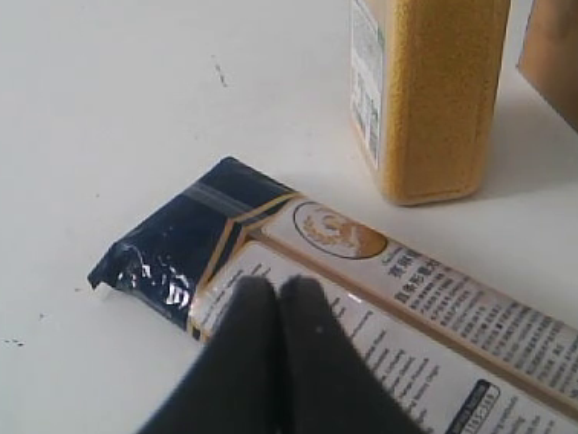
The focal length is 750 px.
Q: How far away does the point at <431, 210> sit from the point where this was shot? In cm, please. Format: JSON
A: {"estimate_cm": 38.2}
Q: distance from camera to the noodle packet near <470, 333>? In cm, please. Format: JSON
A: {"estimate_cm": 28.0}
Q: The noodle packet near <470, 333> from the bottle near <431, 45>, distance? In cm, please. Format: JSON
A: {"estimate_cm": 12.0}
Q: What distance is the bottle near <431, 45> from the camera at? In cm, please. Format: JSON
A: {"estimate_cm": 31.6}
Q: How far back from the lens is the point at <26, 60>? In cm, please. Format: JSON
A: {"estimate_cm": 51.5}
